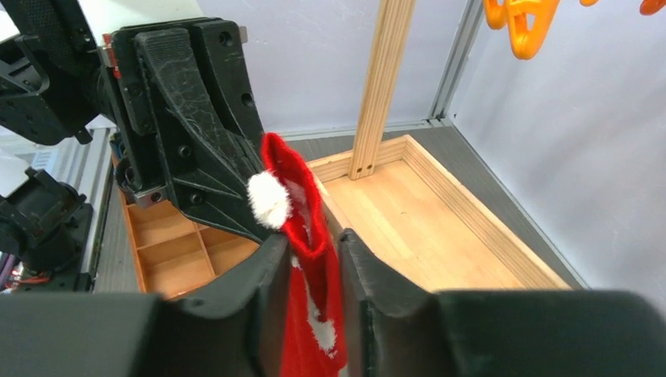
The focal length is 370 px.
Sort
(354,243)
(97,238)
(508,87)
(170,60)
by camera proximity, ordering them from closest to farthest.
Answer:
(354,243), (170,60), (97,238), (508,87)

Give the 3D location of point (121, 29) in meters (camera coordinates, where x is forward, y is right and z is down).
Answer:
(0.163, -0.097, -0.073)

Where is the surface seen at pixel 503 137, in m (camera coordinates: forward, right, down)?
(0.730, 0.336, -0.101)

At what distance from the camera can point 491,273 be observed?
561 mm

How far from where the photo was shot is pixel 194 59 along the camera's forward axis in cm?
17.4

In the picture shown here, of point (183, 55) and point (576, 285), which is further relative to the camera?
point (576, 285)

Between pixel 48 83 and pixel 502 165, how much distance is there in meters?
0.73

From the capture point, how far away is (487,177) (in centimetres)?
74.0

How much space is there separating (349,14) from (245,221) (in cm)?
60.9

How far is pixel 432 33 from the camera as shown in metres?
0.77

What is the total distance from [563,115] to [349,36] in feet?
1.32

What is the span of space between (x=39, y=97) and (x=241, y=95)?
15.2 centimetres

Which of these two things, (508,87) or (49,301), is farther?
(508,87)

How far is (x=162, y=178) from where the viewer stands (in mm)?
209

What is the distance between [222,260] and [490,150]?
57.7 centimetres

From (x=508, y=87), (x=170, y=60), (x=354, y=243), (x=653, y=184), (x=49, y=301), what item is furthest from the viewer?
(x=508, y=87)

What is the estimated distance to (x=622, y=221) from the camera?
1.753ft

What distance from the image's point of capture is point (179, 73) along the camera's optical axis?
0.557ft

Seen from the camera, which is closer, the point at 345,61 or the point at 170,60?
the point at 170,60

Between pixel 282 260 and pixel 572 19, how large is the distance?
2.147 ft

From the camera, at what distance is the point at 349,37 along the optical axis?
0.72 m

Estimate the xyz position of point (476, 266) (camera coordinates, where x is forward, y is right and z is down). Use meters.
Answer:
(0.568, 0.219, 0.120)

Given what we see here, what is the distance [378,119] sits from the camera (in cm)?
59.7
